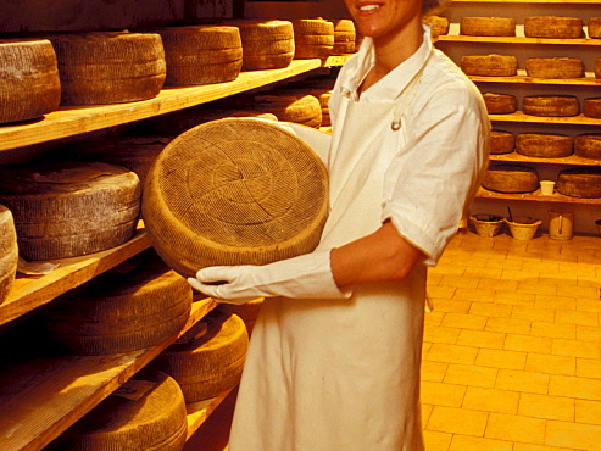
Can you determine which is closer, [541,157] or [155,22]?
[155,22]

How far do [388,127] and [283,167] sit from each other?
29 centimetres

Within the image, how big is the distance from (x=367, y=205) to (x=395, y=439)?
532 millimetres

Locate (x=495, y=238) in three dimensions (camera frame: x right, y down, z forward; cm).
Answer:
(149, 10, 666)

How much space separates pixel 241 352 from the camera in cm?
285

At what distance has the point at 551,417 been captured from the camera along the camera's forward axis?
12.4 ft

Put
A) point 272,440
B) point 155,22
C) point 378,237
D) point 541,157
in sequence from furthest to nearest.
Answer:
point 541,157 > point 155,22 > point 272,440 > point 378,237

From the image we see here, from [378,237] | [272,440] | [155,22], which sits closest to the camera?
[378,237]

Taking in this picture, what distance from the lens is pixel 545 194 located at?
21.6ft

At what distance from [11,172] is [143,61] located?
1.36 ft

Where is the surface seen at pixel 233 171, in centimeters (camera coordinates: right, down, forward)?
(-15, -13, 205)

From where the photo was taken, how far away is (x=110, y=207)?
2.08m

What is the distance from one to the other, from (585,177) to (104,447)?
4.84 meters

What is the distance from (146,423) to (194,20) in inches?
60.1

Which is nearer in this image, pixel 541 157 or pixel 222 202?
pixel 222 202

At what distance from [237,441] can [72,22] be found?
4.75 feet

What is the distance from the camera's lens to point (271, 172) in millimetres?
2059

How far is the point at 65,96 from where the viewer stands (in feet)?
6.88

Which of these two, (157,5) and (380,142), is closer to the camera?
(380,142)

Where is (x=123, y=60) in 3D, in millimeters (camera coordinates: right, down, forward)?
(-431, -404, 2150)

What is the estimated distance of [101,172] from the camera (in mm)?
2151

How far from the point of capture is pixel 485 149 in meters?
1.88

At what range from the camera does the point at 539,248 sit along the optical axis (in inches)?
253
